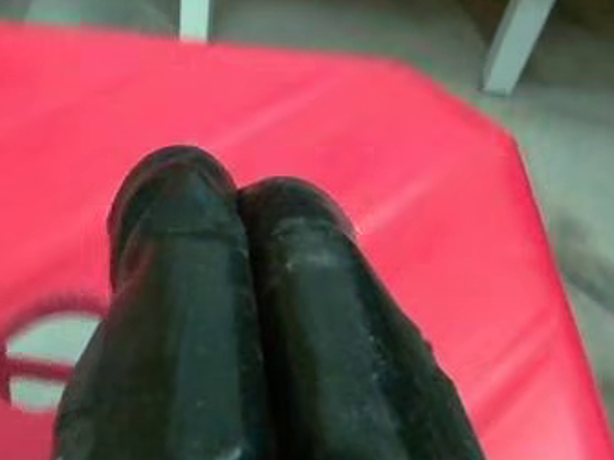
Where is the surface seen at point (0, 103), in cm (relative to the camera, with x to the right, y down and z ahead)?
(-9.6, -3.9, 21.8)

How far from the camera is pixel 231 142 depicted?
0.224 metres

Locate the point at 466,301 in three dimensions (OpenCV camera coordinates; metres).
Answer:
(0.040, 0.018, 0.200)

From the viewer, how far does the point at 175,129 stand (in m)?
0.223

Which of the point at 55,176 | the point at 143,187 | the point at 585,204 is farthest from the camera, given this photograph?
the point at 585,204

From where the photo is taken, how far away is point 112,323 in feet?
0.210

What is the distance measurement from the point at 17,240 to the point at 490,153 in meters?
0.146

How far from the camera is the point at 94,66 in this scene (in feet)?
0.778

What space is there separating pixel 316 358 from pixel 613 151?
988 millimetres

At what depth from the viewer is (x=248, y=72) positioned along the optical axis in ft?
0.813

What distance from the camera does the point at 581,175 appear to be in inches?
36.85

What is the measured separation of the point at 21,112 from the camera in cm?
21.7

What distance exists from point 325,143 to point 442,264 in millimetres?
53

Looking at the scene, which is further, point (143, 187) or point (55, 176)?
point (55, 176)

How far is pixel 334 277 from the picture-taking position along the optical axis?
0.069 m

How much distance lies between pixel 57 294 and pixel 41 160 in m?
0.049

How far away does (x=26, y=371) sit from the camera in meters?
0.165

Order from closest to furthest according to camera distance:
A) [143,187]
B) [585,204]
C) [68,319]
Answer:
[143,187] → [68,319] → [585,204]

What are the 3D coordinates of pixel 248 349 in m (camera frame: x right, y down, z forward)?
(-0.005, 0.010, 0.062)

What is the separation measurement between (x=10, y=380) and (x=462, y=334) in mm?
109

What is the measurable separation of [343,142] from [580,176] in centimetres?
76.6

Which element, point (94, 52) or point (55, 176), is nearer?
point (55, 176)

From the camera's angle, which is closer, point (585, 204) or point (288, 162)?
point (288, 162)
